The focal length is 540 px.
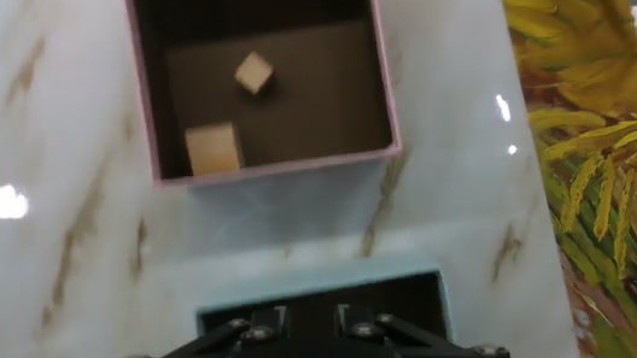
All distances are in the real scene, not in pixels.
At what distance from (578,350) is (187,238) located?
28.1cm

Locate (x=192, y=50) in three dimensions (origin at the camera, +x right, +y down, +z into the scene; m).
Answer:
(-0.087, -0.089, 0.376)

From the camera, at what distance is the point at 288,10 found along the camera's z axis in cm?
37.5

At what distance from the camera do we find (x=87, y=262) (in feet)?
1.25

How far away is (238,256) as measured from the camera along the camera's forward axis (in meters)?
0.38

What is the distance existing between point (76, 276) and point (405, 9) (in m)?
0.29

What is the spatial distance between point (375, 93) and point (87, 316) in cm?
25.2

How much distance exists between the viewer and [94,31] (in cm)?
37.9

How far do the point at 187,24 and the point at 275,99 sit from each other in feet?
0.26

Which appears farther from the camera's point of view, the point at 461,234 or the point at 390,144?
the point at 461,234

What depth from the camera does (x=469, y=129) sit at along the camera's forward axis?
0.38m

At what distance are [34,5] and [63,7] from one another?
20mm

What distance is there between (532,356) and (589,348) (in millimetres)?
39

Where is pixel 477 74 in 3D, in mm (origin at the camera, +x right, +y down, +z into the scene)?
(110, -73, 377)

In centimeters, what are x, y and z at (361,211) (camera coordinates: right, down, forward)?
(3.0, 2.3, 37.9)

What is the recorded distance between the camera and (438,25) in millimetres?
377

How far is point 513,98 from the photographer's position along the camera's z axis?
1.238 ft

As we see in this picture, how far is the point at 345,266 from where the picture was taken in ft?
1.21

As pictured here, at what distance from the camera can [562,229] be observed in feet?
1.24

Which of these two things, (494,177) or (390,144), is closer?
(390,144)
